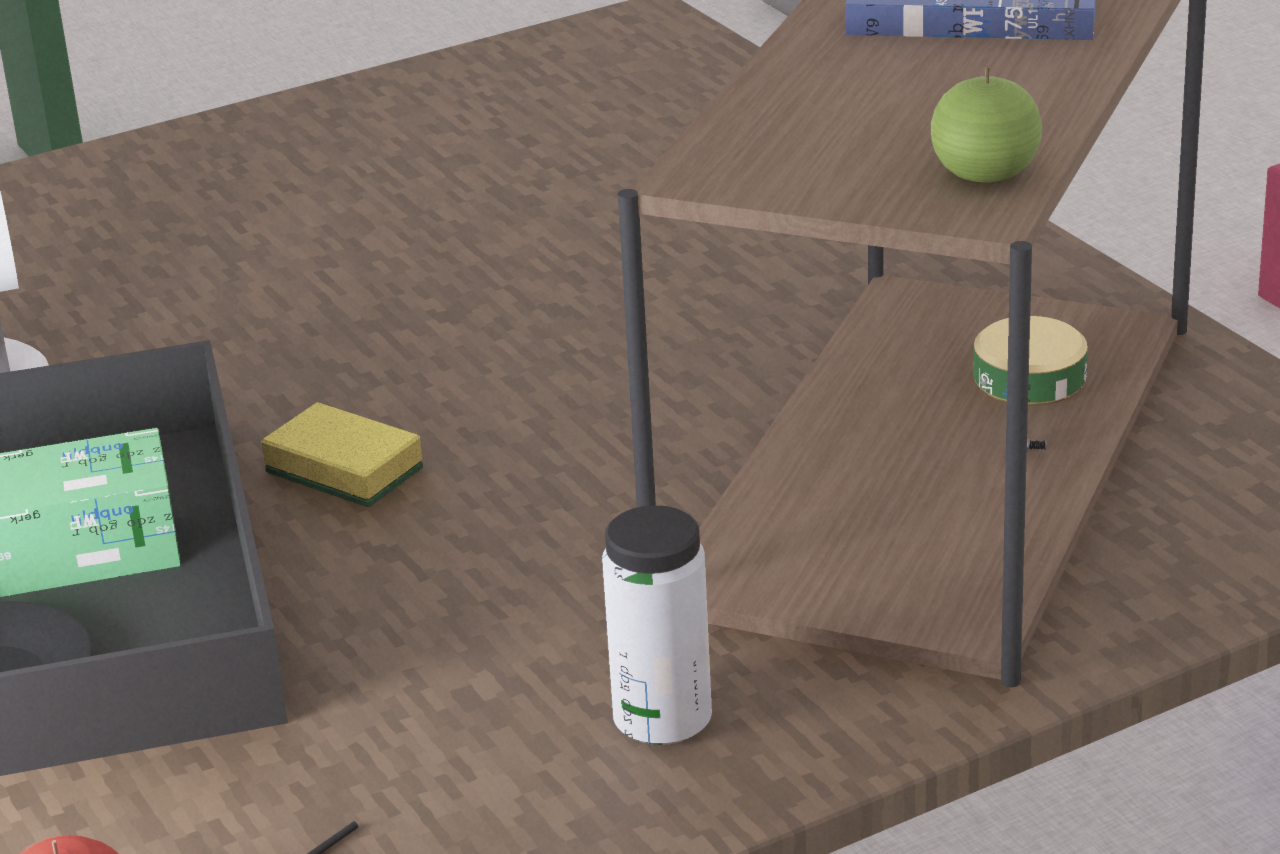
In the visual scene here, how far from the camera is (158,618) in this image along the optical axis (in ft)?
6.12

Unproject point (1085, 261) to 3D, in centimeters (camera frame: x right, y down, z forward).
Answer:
(37.2, -13.8, 225.6)

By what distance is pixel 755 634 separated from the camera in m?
1.82

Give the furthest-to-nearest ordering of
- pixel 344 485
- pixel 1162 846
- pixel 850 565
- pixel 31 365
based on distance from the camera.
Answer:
pixel 1162 846
pixel 31 365
pixel 344 485
pixel 850 565

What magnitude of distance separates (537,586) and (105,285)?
2.036 ft

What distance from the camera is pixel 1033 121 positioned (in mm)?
1643

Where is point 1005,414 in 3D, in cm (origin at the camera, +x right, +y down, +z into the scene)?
(27.4, -0.9, 202.3)

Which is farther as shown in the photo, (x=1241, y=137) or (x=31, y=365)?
(x=1241, y=137)

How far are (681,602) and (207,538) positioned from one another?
445 mm

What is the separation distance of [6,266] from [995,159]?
0.79 metres

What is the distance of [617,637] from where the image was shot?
5.526 feet

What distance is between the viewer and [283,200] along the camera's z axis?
2435mm

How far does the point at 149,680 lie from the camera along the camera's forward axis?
171.8 cm

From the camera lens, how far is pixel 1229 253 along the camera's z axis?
4.07 m

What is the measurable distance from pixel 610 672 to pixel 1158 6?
61.9cm

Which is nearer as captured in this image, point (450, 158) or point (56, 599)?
point (56, 599)

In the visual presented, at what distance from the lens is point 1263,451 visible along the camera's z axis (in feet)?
6.51
